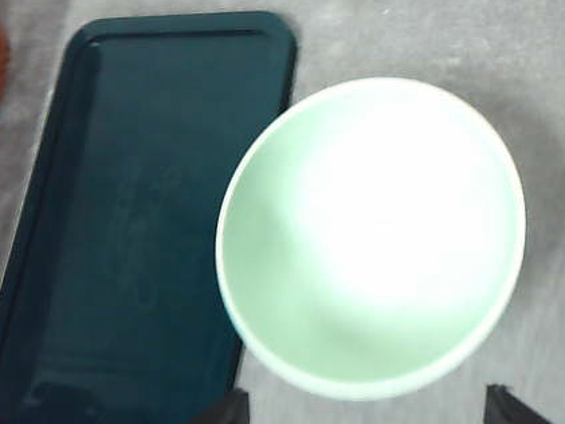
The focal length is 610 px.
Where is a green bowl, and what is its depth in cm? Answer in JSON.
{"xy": [372, 232], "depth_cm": 31.8}
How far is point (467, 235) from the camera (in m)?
0.30
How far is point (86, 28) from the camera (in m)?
0.40
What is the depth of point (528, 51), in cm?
31.2
